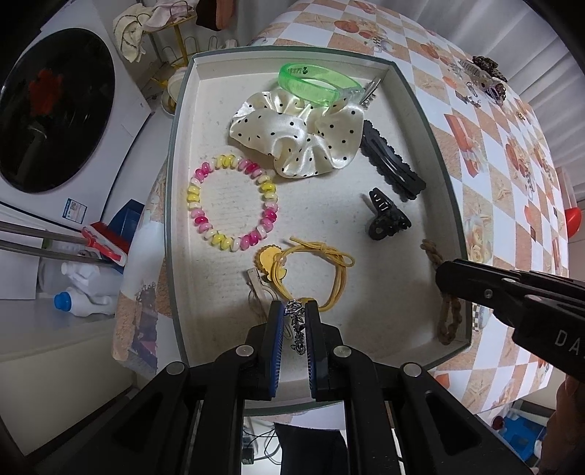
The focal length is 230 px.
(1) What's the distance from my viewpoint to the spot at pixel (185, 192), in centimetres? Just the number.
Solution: 14.7
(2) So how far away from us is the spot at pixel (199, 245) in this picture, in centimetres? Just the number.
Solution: 14.6
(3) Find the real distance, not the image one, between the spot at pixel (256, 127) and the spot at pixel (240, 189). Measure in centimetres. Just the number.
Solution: 4.6
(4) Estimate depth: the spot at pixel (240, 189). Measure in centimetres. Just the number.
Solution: 15.5
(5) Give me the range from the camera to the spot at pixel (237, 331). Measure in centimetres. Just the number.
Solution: 14.5
